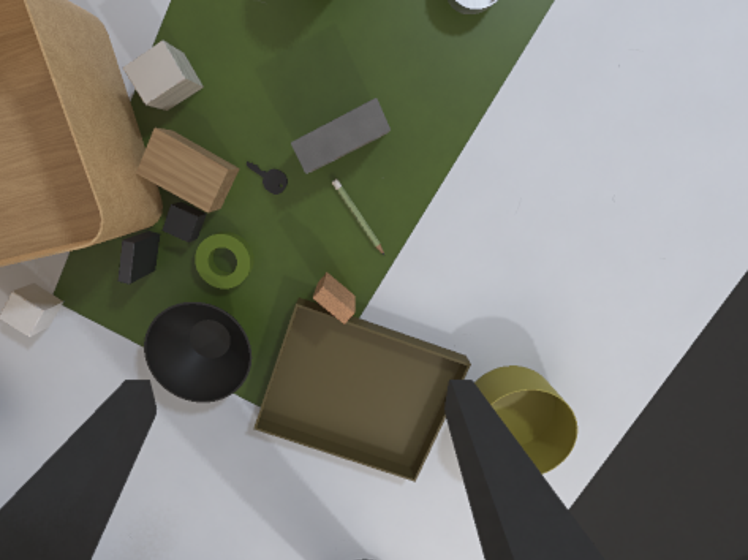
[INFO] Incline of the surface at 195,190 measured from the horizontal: 0 degrees
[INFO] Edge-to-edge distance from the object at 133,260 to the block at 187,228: 1.6 cm
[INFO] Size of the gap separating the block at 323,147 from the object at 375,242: 1.8 cm
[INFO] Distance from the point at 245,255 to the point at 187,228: 6.6 cm
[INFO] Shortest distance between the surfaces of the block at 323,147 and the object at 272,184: 2.6 cm
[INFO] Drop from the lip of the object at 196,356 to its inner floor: 4.4 cm
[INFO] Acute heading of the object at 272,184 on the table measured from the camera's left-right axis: 35 degrees
